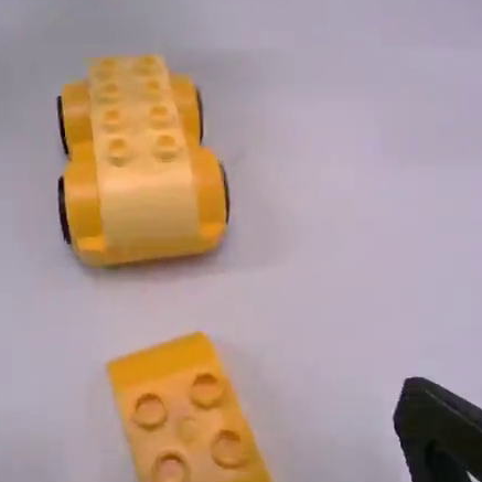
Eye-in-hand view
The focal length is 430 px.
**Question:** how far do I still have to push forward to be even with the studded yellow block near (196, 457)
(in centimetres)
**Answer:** 0.6 cm.

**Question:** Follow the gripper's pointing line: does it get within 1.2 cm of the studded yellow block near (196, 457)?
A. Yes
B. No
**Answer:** B

